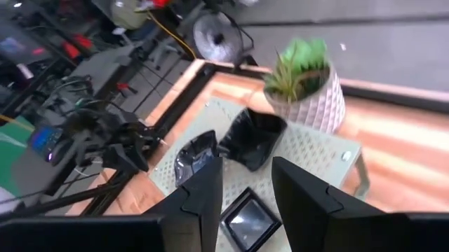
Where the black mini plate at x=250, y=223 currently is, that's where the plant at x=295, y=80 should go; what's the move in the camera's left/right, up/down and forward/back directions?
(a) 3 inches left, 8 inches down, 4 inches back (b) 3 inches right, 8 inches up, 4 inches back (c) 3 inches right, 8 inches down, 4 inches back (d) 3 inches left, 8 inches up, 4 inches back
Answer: (a) 3 inches left, 8 inches down, 4 inches back
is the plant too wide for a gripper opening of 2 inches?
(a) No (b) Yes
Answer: (b) Yes
